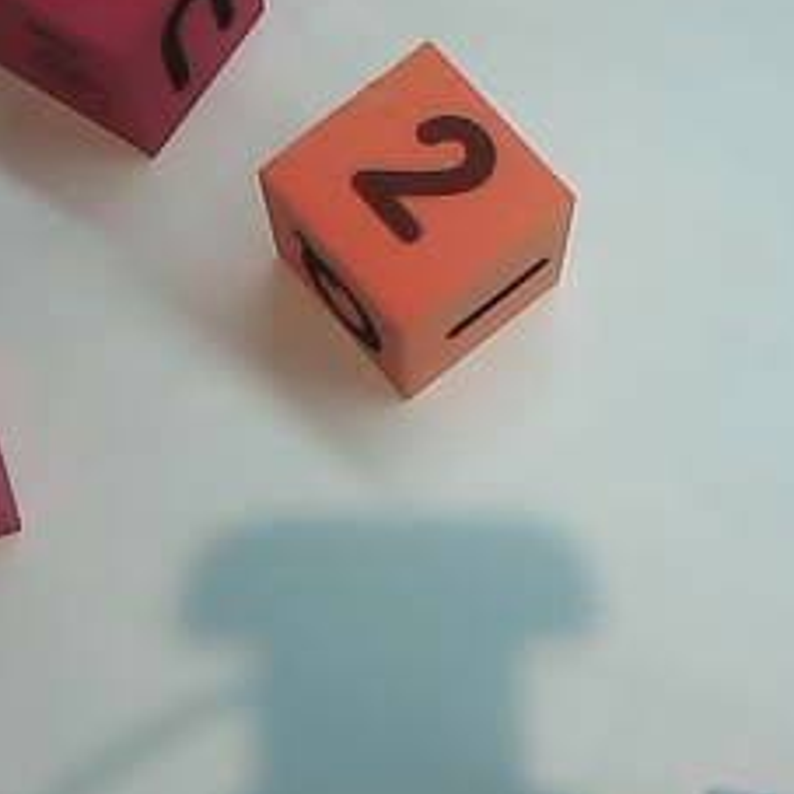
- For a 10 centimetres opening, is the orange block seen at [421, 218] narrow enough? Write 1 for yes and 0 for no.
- 1
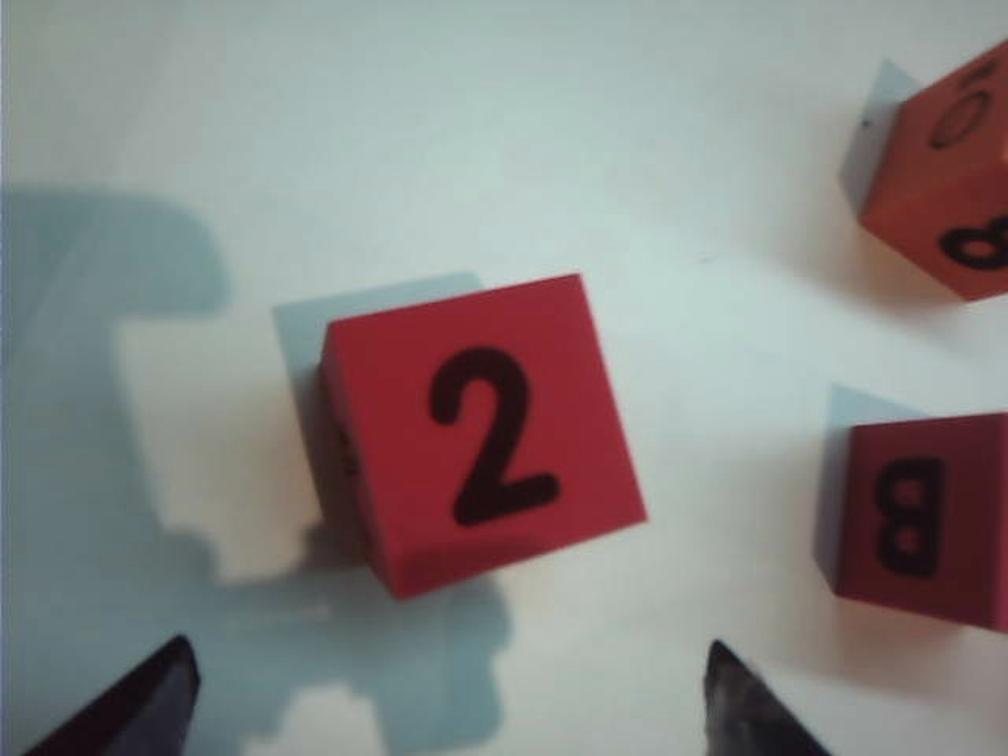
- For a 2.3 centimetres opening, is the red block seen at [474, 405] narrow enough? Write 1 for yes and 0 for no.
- 0
